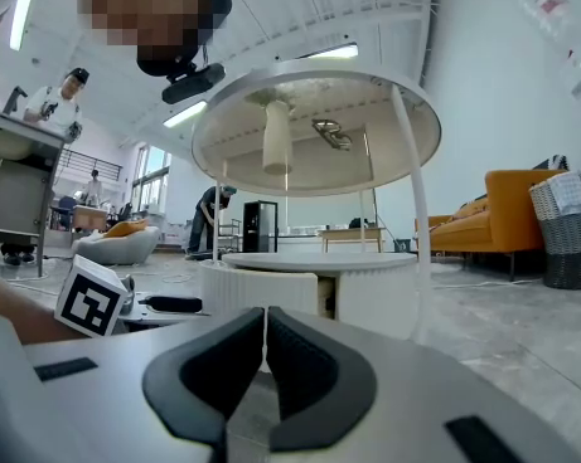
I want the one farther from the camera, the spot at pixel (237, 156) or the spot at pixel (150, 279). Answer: The spot at pixel (150, 279), I'd say.
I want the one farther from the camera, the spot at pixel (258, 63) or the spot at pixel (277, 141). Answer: The spot at pixel (258, 63), I'd say.
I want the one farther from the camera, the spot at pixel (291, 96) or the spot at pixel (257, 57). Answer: The spot at pixel (257, 57), I'd say.
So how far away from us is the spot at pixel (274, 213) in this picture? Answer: The camera is 338.2cm from the spot at pixel (274, 213).
